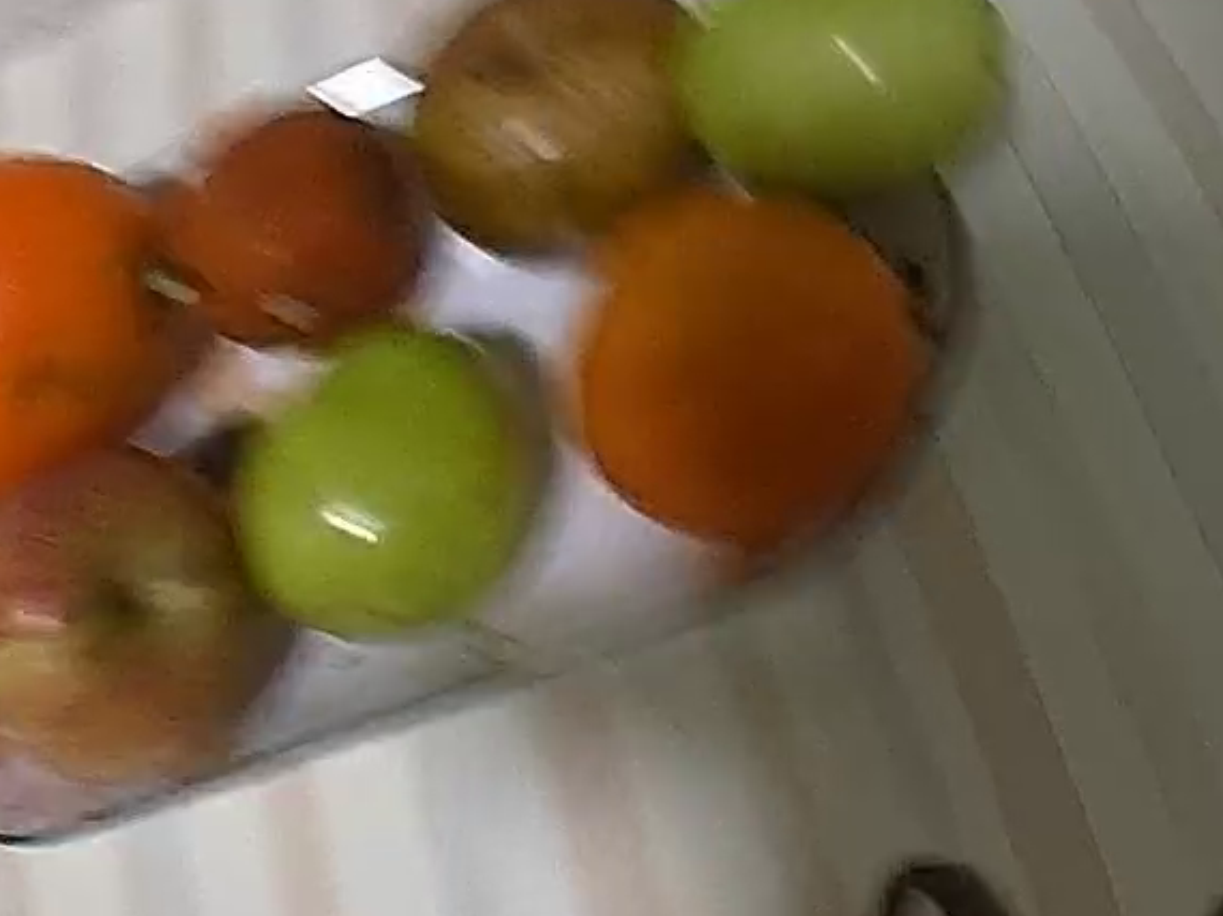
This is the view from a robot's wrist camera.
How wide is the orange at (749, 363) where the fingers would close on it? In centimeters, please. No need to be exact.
6
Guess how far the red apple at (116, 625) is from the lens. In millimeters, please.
215
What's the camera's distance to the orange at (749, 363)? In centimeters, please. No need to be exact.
22
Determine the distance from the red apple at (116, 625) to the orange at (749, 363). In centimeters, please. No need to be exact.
12
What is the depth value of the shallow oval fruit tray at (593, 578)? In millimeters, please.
259
